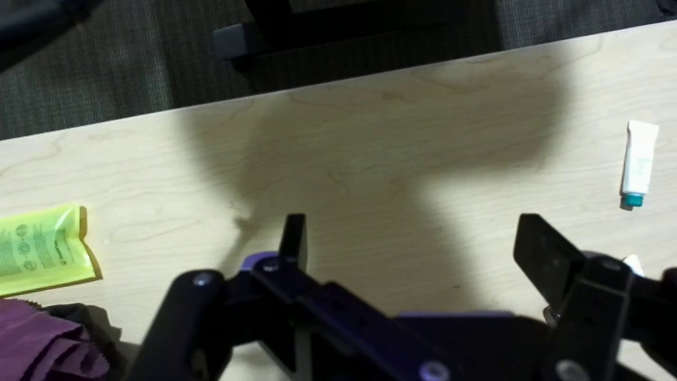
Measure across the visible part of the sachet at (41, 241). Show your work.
Physical span ≈ 6.4 cm
Endpoints: (35, 211), (51, 288)
Span in pixels = √((51 - 35)² + (288 - 211)²) = 79 px
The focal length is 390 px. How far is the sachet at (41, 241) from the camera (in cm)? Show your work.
Distance = focal length · physical span / span in pixels = 390 · 6.4 / 79 = 31.6 cm
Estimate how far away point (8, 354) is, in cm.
23.1
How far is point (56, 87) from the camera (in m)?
1.07
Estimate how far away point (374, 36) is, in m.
1.07
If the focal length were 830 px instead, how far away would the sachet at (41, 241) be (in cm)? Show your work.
Distance = focal length · physical span / span in pixels = 830 · 6.4 / 79 = 67.2 cm
